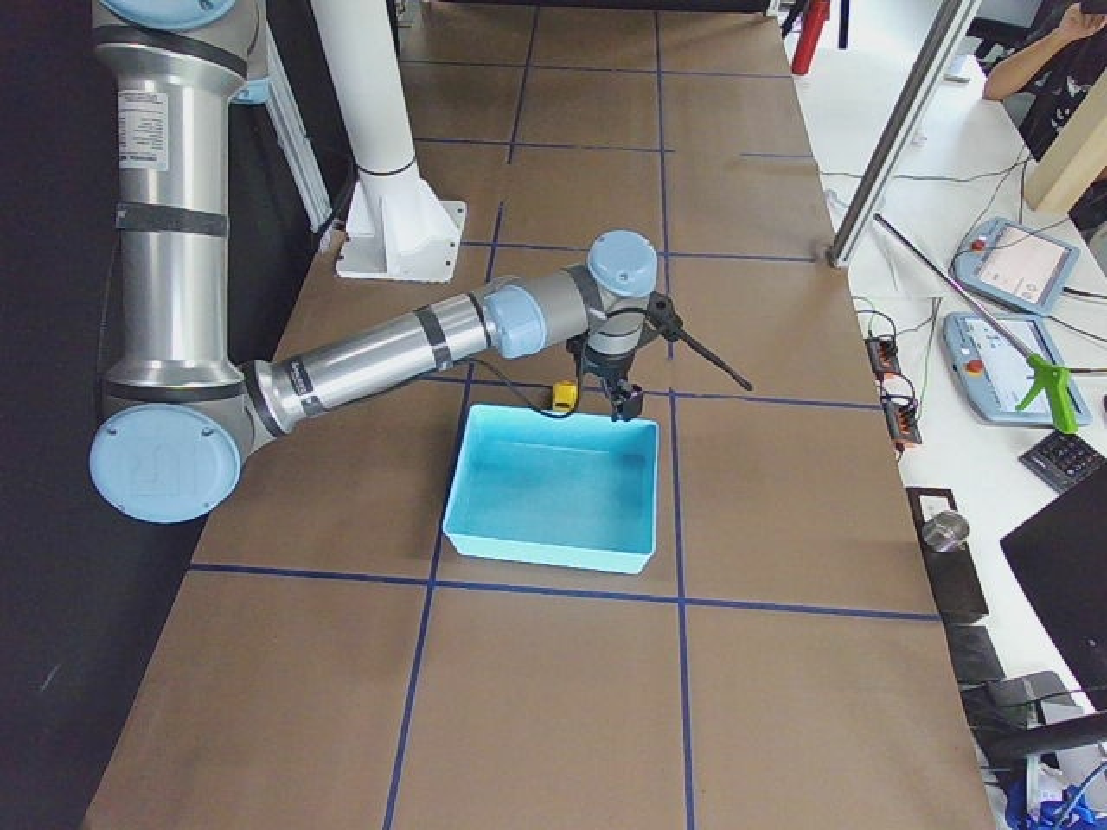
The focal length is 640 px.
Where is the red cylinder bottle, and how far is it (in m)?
(813, 26), 2.021 m
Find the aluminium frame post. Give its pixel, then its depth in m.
(947, 30), 1.025 m
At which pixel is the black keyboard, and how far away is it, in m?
(1057, 459), 1.261 m
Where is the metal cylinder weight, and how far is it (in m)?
(948, 529), 1.092 m
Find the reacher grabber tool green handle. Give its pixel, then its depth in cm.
(1042, 369), 125.9 cm
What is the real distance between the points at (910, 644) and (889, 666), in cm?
5.2
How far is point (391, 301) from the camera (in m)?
1.377
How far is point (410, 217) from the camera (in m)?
1.377
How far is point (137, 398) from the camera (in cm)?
56.0
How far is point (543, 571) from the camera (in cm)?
103.2
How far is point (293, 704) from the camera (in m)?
0.921
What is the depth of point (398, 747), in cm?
89.1
